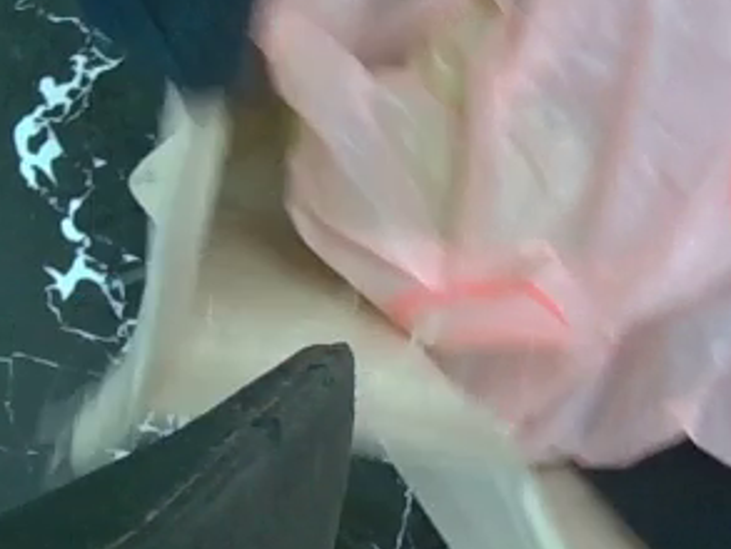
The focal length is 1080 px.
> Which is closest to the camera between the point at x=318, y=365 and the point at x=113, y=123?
point at x=318, y=365
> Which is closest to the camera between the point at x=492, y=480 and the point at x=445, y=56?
point at x=492, y=480
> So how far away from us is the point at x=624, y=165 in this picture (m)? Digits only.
0.235
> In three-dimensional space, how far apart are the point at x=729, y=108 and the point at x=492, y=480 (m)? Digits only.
0.097
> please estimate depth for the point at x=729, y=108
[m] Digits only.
0.231
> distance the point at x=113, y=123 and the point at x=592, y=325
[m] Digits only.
0.247
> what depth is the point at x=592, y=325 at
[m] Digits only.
0.247
